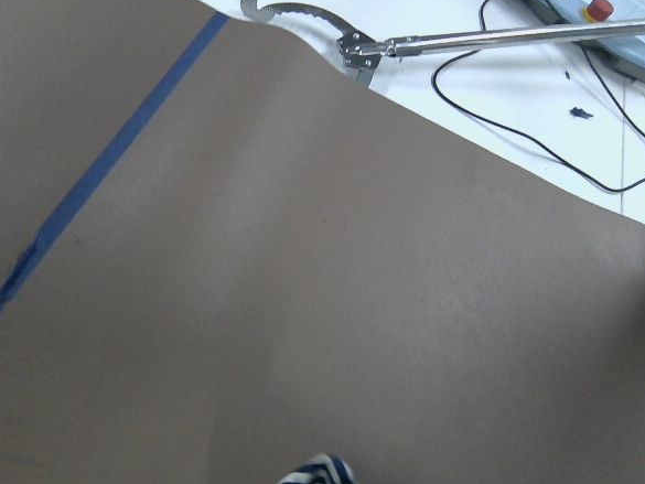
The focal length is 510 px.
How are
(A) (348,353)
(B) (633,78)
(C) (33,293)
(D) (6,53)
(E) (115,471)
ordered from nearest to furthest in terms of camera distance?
(E) (115,471)
(C) (33,293)
(A) (348,353)
(D) (6,53)
(B) (633,78)

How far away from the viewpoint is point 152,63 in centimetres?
31.5

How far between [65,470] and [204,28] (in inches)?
10.73

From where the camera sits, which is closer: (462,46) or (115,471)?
(115,471)

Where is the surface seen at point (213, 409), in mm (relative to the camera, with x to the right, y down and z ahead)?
(-50, 76, 233)

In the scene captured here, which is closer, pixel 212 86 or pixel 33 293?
pixel 33 293

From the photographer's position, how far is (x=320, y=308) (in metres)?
0.271

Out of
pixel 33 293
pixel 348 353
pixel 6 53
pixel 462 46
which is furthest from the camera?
pixel 462 46

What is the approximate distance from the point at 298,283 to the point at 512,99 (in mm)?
417

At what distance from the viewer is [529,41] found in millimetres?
561

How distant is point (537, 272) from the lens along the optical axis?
326 millimetres

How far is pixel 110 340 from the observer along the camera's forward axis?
0.767ft

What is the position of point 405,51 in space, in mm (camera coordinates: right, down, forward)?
(82, -190, 512)

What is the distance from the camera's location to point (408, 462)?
0.801 feet

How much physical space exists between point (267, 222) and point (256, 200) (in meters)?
0.015

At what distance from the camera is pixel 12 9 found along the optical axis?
0.998 ft

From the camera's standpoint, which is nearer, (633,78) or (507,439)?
(507,439)

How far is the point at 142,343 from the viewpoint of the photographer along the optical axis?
23.7 cm

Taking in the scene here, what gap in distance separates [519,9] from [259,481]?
66.2 cm

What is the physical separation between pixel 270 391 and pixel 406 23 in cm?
48.0

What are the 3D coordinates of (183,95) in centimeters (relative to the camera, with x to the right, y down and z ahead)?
(-8.4, -8.9, 31.1)

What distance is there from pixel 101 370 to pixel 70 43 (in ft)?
0.654

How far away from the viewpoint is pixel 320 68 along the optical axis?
35.3cm
